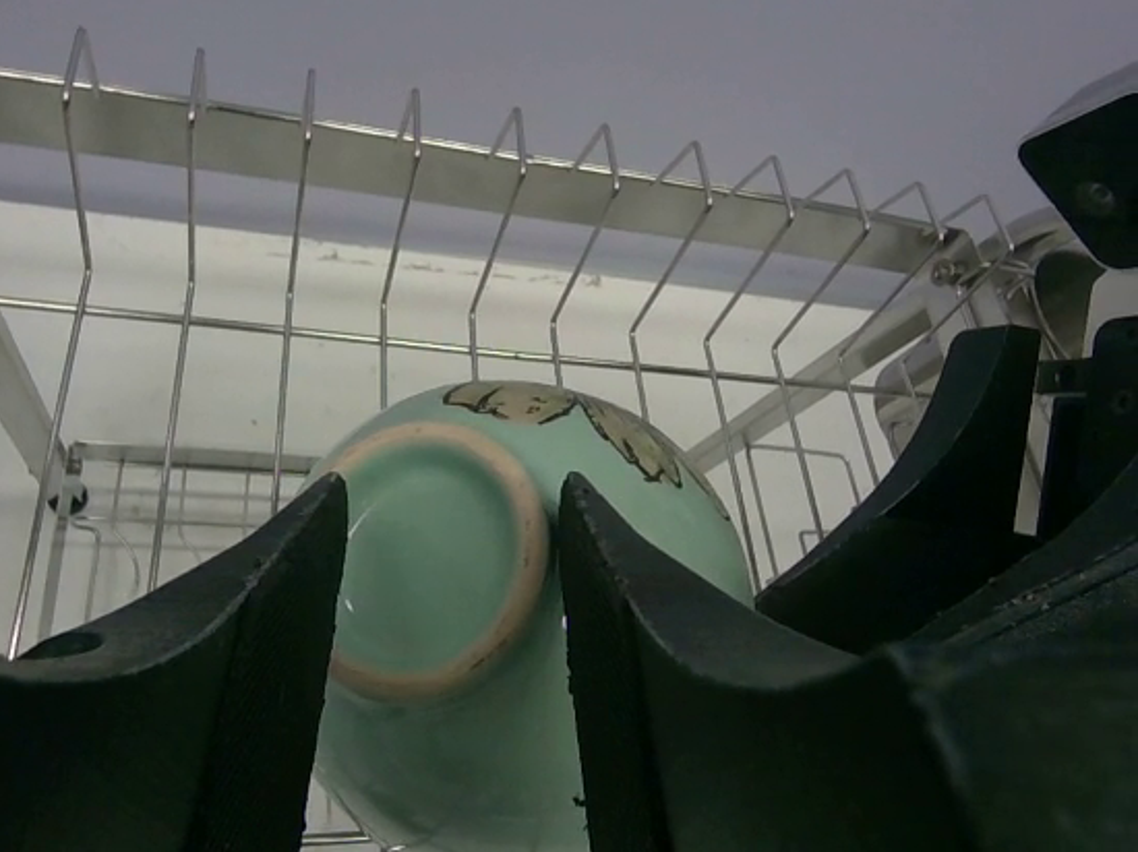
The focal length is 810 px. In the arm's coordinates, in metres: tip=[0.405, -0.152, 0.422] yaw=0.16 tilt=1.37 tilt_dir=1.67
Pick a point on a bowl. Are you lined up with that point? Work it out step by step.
Bowl: at (437, 582)
Spot straight below the gripper: (444, 532)
Offset right in the picture ≈ -0.001 m
Offset up in the picture ≈ -0.010 m
Picture right, in the arm's axes = (cos(yaw), sin(yaw)) = (cos(0.16), sin(0.16)) = (0.987, 0.159)
Picture up, in the arm's axes = (-sin(yaw), cos(yaw)) = (-0.159, 0.987)
Move = offset right × picture right + offset up × picture up = -0.001 × (0.987, 0.159) + (-0.010) × (-0.159, 0.987) = (0.001, -0.010) m
Goal = tip + move = (0.405, -0.152) + (0.001, -0.010) = (0.406, -0.162) m
Distance to move = √(0.001² + (-0.010)²) = 0.010 m
Lined up (within 0.02 m)? 0.010 < 0.02, so yes
